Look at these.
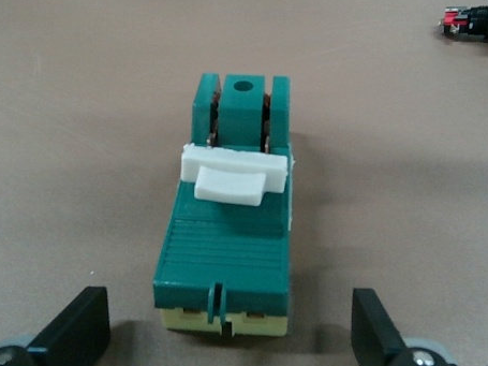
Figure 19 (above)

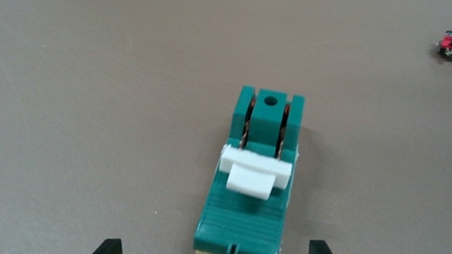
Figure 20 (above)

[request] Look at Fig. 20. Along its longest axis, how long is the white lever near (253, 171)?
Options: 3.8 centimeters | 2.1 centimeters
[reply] 3.8 centimeters
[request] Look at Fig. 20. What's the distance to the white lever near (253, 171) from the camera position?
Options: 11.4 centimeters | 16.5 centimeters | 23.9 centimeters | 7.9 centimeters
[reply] 16.5 centimeters
